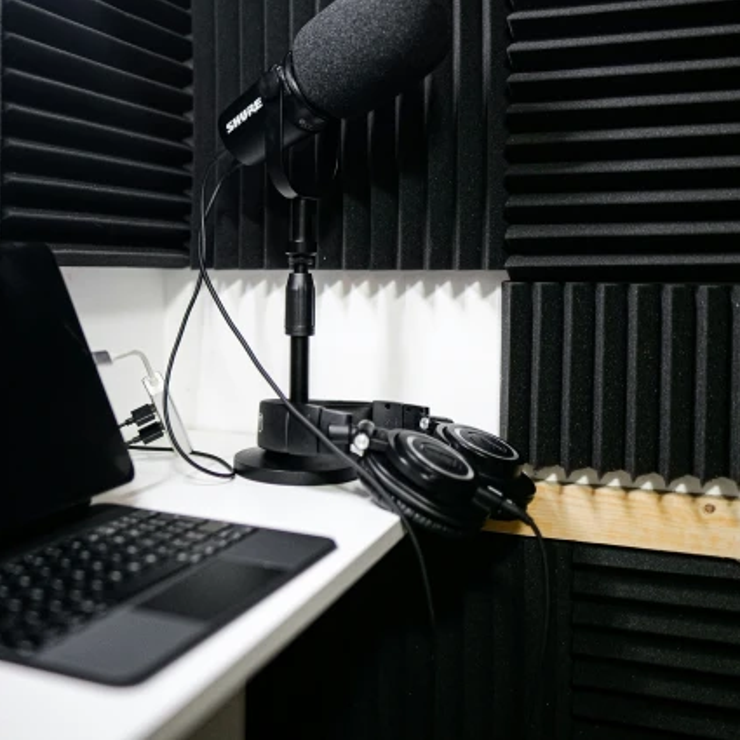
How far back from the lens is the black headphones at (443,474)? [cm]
67
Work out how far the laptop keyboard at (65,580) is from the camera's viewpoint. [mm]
530
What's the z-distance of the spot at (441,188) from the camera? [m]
0.90
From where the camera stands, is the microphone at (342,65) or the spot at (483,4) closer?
microphone at (342,65)
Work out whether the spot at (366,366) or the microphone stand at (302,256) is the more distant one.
spot at (366,366)
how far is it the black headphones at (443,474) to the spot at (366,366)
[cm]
29
